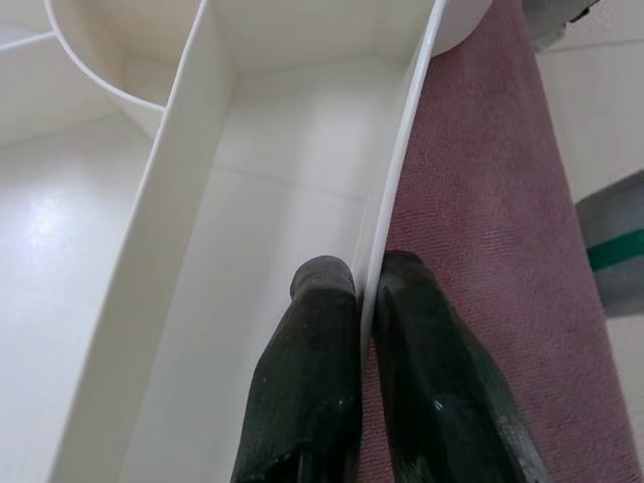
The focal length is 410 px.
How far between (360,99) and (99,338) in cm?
12.6

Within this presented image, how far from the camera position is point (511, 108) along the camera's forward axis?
0.189 metres

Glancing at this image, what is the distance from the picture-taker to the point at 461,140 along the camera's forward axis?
184 mm

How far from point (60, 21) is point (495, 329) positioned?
7.63 inches

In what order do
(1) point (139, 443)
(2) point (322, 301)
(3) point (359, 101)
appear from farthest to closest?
(3) point (359, 101), (1) point (139, 443), (2) point (322, 301)

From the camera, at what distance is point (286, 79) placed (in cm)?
17.4

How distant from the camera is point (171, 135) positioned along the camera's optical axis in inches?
5.17

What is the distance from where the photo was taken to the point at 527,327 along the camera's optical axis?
163mm

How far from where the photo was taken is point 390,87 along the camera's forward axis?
16.5cm

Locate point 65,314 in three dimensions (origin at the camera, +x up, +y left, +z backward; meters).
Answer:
(-0.029, 0.100, -0.156)

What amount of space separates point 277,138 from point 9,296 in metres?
0.122

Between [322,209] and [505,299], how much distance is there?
83mm

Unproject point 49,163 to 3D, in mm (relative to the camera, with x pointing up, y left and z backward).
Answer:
(34, 123, -181)

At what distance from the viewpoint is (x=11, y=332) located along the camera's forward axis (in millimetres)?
155

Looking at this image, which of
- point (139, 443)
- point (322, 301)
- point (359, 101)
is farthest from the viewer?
point (359, 101)

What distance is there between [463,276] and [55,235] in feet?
0.553

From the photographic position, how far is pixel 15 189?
0.575 feet

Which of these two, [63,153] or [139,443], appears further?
[63,153]

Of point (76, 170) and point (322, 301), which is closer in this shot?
point (322, 301)

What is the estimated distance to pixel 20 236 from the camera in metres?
0.167

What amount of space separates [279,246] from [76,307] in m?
0.083

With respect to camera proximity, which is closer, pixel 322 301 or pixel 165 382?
pixel 322 301

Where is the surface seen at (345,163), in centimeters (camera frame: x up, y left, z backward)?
(2.9, -0.7, -15.5)
